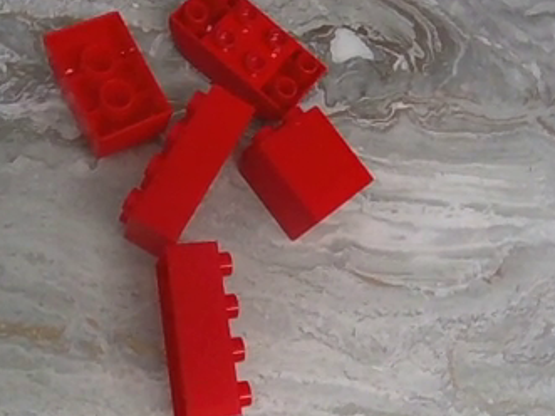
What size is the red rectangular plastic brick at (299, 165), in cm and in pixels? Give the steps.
Physical size ~ 4.0 cm
Opposite edges: (271, 127), (333, 211)
Size in the image = sqrt((333 - 271)**2 + (211 - 127)**2) = 104 px
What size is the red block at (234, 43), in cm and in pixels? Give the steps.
Physical size ~ 6.2 cm
Opposite edges: (184, 2), (300, 99)
Size in the image = sqrt((300 - 184)**2 + (99 - 2)**2) = 151 px
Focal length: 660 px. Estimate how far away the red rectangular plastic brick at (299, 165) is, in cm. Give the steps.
Depth = focal length * physical size / size in the image = 660 * 4.0 / 104 = 25.4 cm
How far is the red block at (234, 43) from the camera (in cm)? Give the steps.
Depth = focal length * physical size / size in the image = 660 * 6.2 / 151 = 27.1 cm
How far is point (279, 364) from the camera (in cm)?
26.8
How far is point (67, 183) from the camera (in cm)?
26.2
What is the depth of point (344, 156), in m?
0.261
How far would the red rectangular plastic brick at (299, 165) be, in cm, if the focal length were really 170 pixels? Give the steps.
Depth = focal length * physical size / size in the image = 170 * 4.0 / 104 = 6.5 cm
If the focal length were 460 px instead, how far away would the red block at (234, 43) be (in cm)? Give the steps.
Depth = focal length * physical size / size in the image = 460 * 6.2 / 151 = 18.9 cm
